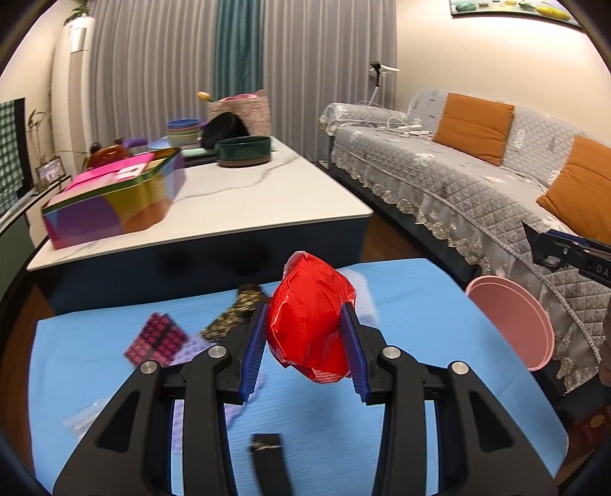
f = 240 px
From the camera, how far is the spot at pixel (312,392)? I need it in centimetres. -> 20.4 cm
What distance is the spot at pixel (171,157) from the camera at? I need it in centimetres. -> 33.8 cm
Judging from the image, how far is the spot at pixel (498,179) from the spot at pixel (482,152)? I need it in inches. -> 19.7 in
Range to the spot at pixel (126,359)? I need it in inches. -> 7.9 in
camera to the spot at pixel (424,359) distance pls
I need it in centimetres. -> 22.9 cm
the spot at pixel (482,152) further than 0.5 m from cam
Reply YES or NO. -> YES
